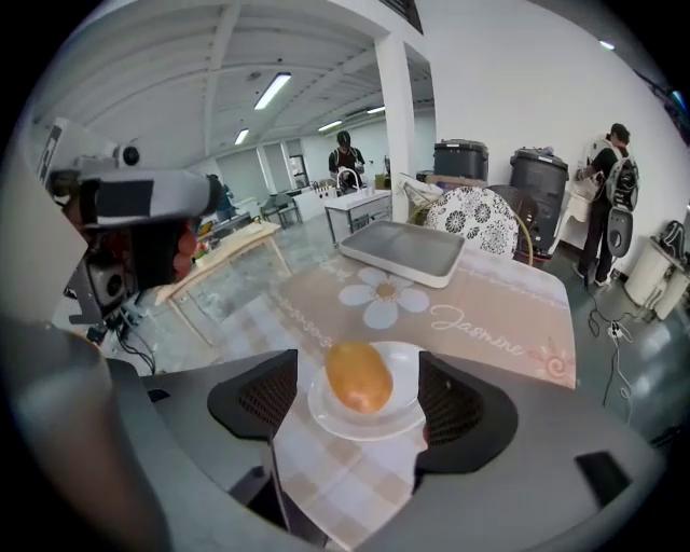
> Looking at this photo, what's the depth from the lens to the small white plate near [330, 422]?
Approximately 15.6 cm.
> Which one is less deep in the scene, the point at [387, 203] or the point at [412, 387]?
The point at [412, 387], I think.
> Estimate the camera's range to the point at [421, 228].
Approximately 47.9 cm.
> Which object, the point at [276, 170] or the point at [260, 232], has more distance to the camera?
I'd go with the point at [276, 170].
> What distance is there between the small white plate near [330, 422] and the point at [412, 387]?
Estimated: 11.2 cm.
